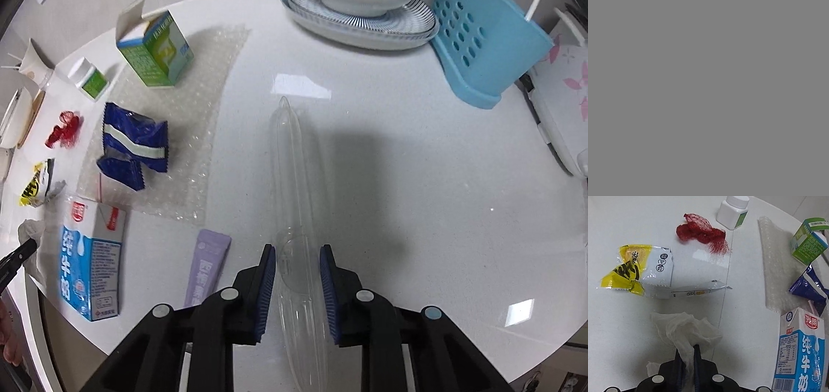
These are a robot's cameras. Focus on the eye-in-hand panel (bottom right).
### How far does the yellow wrapper seen at (638, 268) sit from the surface at (620, 334), in inches?
Looks like 3.3 inches.

### How far does the white pill bottle seen at (732, 210) sit from the surface at (639, 355), in inches?
Looks like 9.9 inches.

### How far does the surface at (655, 276) sit from the crumpled white tissue seen at (685, 328), in inches?
Looks like 3.6 inches.

### How far does the surface at (643, 378) sit from the surface at (766, 204), in inches?
Looks like 19.6 inches.

### How far does the surface at (736, 240) sit from the surface at (739, 292), in inches?
Looks like 4.0 inches.

